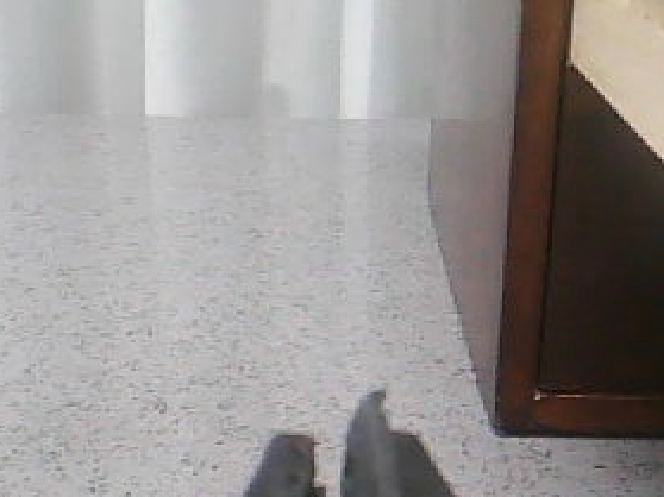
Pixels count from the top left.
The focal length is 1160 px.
Distance between the surface at (51, 212) and the surface at (301, 443) please
Estimated: 0.464m.
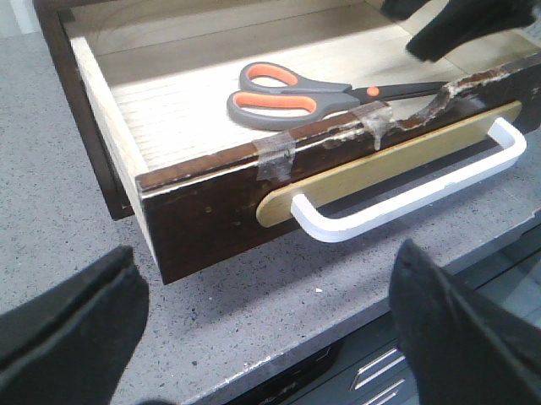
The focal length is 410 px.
Distance between the surface at (127, 49) and the open drawer seen at (204, 203) please
Estimated: 0.221m.
